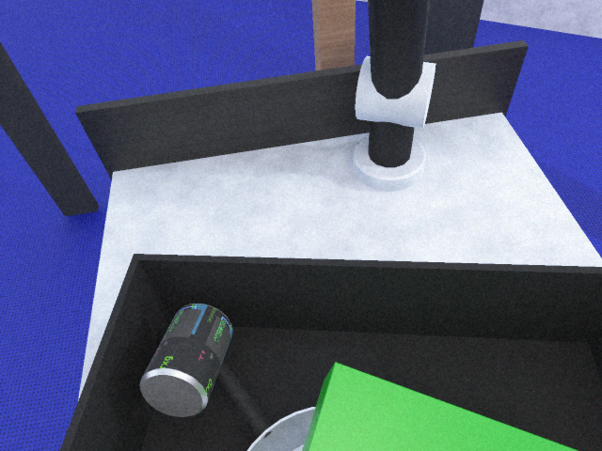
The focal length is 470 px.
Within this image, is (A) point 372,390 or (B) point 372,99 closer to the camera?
(A) point 372,390

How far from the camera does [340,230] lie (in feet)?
2.633

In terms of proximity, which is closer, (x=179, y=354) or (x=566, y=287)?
(x=179, y=354)

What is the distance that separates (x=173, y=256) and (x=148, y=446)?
0.246 m

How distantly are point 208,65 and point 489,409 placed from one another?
253.4 centimetres

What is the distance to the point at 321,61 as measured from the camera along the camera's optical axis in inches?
85.65

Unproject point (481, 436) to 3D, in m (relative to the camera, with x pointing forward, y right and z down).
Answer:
(0.431, 0.164, 0.192)

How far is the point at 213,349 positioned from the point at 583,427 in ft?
1.501

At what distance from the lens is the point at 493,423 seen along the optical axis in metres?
0.437

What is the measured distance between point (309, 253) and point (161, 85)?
216.7 centimetres

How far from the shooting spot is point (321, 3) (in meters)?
1.969

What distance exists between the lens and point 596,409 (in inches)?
23.26

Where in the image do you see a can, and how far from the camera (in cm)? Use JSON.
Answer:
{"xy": [187, 361], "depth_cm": 49.5}

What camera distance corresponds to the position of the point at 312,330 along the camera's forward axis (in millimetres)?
686

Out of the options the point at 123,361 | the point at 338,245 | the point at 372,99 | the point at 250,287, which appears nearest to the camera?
the point at 123,361

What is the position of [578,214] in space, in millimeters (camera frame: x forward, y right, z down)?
(1856, 1084, -42)

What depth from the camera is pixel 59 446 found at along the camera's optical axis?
1440 millimetres

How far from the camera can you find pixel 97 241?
1946 millimetres
